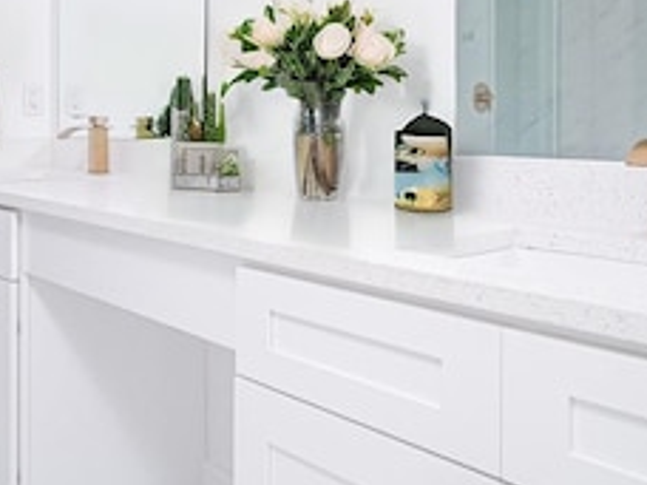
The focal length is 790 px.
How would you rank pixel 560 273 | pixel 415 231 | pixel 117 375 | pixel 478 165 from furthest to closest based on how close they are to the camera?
pixel 117 375, pixel 478 165, pixel 415 231, pixel 560 273

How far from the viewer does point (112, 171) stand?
248cm

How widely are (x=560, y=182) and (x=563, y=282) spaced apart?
511 millimetres

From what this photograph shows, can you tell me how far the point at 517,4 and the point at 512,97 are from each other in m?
0.17

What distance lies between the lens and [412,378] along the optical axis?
944 millimetres

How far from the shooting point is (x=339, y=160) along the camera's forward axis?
1.64 m

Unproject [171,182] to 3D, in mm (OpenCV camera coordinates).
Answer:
(-384, -157, 1986)

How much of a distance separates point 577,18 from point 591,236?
37 cm

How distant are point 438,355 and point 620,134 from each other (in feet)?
1.93

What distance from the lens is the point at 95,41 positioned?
2539 millimetres

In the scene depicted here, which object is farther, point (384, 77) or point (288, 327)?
point (384, 77)

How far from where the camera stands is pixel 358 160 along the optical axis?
173cm

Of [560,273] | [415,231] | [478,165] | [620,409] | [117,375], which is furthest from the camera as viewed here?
[117,375]

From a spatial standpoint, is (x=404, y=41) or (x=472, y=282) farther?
(x=404, y=41)

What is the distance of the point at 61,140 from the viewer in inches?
105

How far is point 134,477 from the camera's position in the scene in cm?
204

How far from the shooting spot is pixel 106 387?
76.1 inches

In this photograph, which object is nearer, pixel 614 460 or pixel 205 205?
pixel 614 460

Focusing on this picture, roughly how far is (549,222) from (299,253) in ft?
1.75

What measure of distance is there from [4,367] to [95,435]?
0.27 metres

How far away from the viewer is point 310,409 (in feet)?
3.54

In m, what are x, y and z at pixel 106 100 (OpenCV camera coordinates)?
(-0.71, -0.47, 2.52)

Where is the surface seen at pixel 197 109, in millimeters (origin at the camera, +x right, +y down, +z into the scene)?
(-347, -372, 2135)
